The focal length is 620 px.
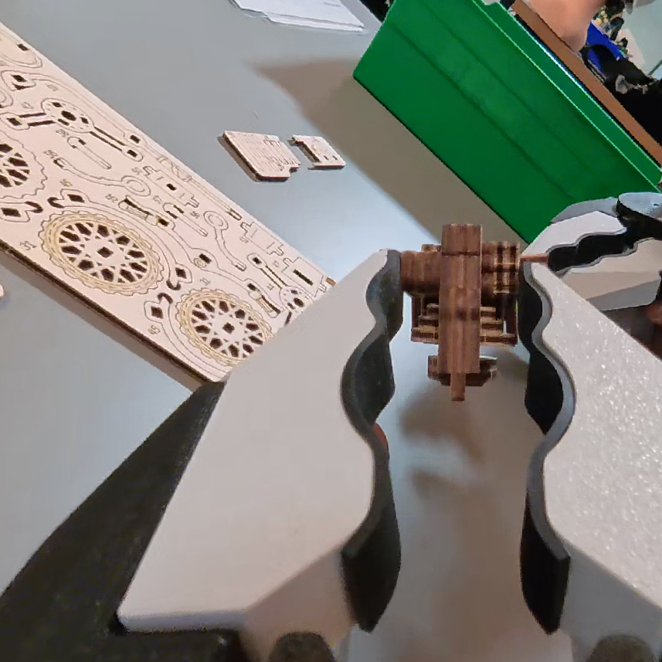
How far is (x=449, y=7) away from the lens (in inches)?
16.81

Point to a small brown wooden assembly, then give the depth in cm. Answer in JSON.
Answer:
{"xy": [456, 300], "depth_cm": 13.3}

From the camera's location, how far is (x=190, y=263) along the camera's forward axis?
0.226m

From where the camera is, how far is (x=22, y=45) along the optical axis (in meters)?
0.254

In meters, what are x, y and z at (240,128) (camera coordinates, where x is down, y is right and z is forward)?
(-0.099, -0.039, 0.319)

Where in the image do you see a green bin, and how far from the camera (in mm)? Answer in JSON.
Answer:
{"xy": [493, 100], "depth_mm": 443}

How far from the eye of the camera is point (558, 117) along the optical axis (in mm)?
427

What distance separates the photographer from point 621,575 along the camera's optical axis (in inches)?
2.45

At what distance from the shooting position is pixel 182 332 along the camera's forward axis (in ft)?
0.665

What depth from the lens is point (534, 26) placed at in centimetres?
154.6

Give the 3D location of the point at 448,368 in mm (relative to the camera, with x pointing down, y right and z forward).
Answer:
(8, 27, 136)

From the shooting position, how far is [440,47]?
44.3 cm

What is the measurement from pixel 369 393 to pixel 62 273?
12.2cm

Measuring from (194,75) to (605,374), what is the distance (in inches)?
11.46
